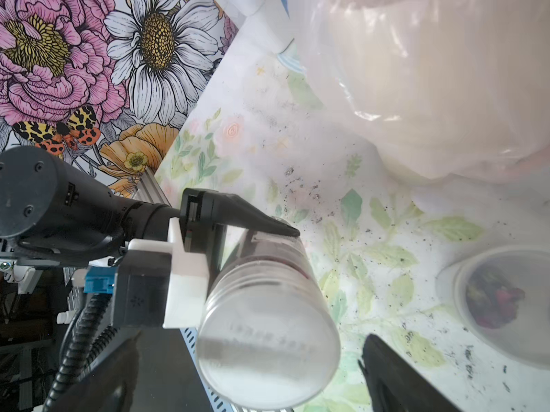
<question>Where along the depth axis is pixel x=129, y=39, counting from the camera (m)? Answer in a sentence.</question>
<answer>Its depth is about 0.470 m.</answer>
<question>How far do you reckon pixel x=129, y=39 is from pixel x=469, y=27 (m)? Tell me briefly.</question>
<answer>Approximately 0.598 m.</answer>
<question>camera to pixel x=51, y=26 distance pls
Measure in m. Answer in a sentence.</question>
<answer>The depth is 0.384 m.</answer>
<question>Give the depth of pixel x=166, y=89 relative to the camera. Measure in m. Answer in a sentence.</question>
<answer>It's 0.570 m away.</answer>
